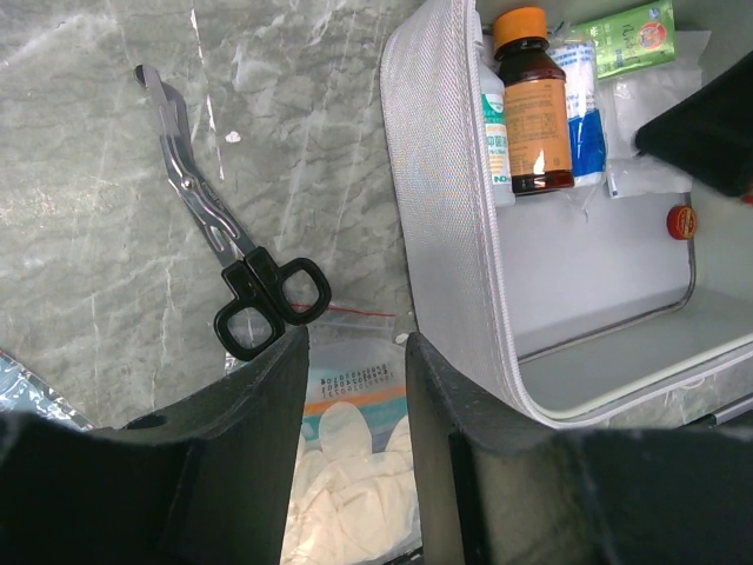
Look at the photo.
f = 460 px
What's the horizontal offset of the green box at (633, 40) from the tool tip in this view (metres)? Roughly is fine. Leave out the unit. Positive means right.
0.16
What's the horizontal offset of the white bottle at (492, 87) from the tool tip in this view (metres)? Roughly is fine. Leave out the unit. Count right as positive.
0.06
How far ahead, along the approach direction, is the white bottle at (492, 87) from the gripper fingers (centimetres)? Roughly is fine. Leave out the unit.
14
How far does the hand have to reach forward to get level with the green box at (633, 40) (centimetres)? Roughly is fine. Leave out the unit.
21
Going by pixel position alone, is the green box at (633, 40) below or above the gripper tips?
above
